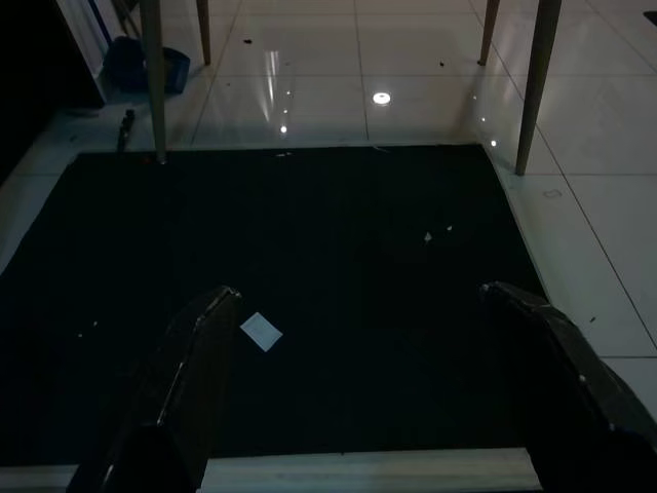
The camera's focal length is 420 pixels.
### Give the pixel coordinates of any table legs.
(539, 83)

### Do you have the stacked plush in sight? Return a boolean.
False

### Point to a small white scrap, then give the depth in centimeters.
(262, 331), 87.9 cm

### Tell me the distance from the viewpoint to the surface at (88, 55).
It's roughly 131.0 cm from the lens.

